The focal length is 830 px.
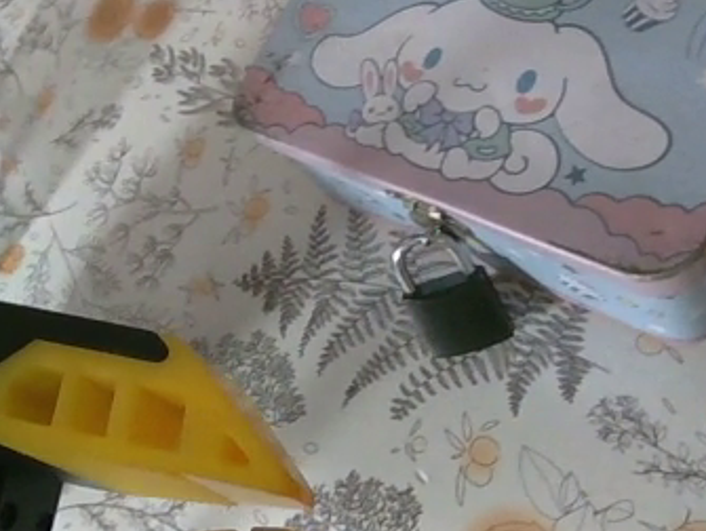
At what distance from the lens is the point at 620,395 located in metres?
0.290

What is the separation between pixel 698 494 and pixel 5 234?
0.377 meters

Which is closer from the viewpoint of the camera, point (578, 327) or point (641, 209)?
point (641, 209)

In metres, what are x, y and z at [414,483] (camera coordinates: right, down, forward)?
(0.022, 0.080, 0.309)

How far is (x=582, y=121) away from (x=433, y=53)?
5.8 cm

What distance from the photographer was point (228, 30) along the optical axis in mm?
439

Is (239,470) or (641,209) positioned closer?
(239,470)

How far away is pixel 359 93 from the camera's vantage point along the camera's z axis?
0.287 meters

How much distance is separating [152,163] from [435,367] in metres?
0.197

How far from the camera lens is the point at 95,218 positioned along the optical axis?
0.434 meters

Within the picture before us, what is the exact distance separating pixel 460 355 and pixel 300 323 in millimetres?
73

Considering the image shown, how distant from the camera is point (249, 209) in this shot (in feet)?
1.274

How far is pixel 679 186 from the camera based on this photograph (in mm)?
229

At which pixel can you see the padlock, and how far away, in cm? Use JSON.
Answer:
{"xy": [460, 306], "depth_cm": 30.0}

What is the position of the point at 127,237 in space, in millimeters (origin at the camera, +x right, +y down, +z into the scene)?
(-118, -15, 419)

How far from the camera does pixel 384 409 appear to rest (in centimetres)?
32.4

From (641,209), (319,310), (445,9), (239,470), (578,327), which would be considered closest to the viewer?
(239,470)

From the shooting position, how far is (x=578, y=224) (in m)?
0.237
